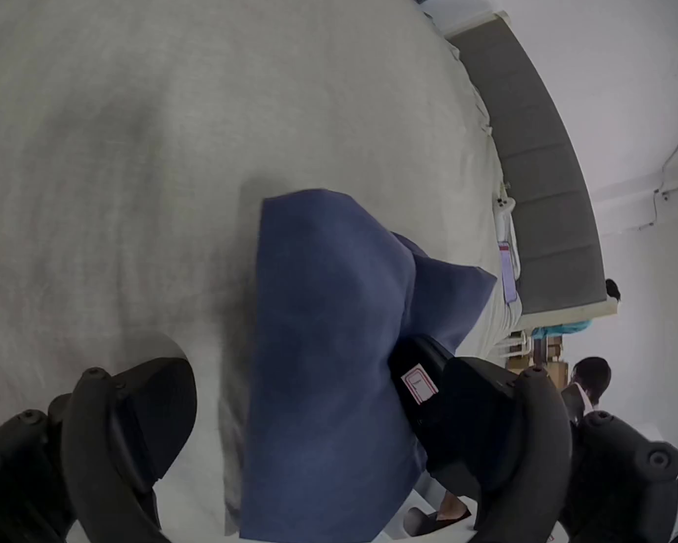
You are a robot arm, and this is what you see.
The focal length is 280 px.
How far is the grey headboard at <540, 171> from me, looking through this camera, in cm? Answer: 66 centimeters.
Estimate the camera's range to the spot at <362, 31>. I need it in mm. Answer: Looks like 229 millimeters.
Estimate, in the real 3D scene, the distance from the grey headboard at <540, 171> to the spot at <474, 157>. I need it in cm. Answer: Close to 33 centimeters.
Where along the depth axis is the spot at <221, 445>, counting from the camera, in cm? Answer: Approximately 10 centimeters.
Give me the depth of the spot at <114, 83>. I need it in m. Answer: Somewhere near 0.07 meters.
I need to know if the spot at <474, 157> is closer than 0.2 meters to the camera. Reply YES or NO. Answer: NO.
